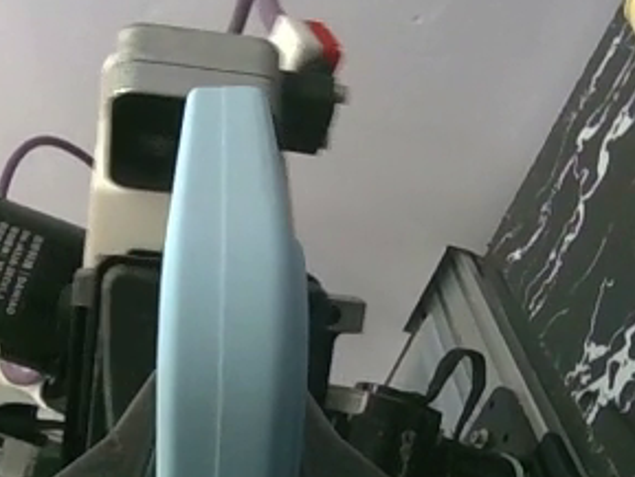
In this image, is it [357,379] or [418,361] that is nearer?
[418,361]

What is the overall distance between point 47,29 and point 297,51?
0.551 m

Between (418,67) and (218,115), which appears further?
(418,67)

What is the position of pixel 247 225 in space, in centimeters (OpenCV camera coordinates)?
(-0.7, -0.1, 8.7)

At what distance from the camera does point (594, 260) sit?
0.562m

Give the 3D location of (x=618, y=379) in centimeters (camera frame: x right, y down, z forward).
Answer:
(16.6, 7.8, 49.1)

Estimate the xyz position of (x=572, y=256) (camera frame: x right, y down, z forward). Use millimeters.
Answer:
(169, 12, 593)

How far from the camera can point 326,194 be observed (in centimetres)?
77.7

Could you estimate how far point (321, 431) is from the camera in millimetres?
111

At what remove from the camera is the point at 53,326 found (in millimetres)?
292

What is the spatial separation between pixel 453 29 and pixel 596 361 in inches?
12.66

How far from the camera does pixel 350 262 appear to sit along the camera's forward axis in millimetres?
806

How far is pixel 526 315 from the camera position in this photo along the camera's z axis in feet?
2.050

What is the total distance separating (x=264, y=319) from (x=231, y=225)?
0.012 metres

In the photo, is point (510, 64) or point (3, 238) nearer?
point (3, 238)

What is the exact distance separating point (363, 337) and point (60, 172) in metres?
0.324

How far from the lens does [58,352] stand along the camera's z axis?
0.969ft

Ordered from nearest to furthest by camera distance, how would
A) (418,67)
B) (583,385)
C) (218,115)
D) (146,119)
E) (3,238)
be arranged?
(218,115) < (146,119) < (3,238) < (583,385) < (418,67)

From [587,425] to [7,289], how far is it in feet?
1.140

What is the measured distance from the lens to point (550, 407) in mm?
549

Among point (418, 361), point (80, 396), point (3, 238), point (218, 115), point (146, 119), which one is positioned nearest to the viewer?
point (218, 115)

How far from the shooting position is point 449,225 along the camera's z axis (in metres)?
0.793

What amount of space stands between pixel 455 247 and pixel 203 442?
2.418 feet
